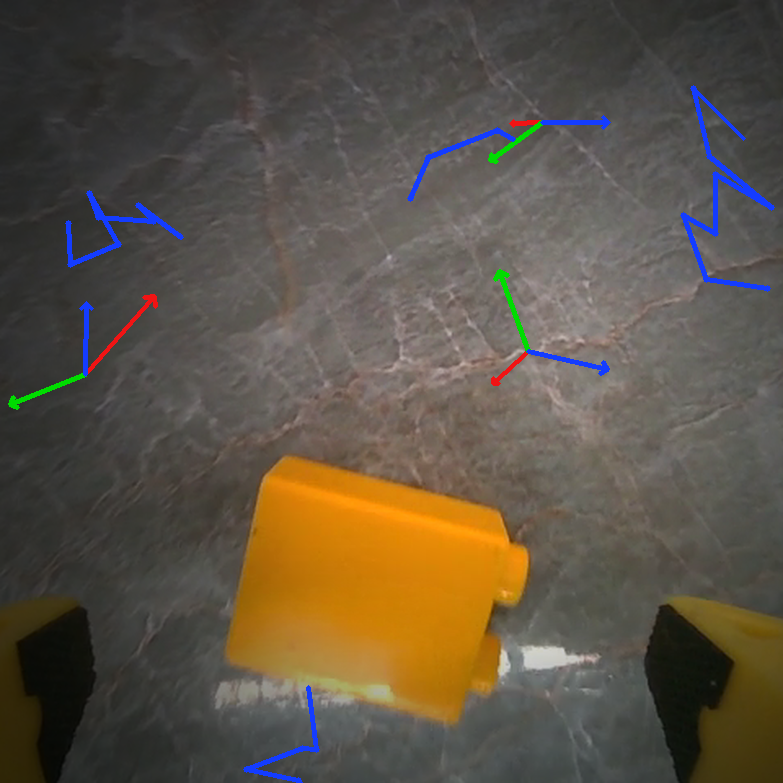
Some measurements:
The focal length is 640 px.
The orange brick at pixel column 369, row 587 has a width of 4 cm.
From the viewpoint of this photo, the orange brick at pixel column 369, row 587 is 10 cm away.
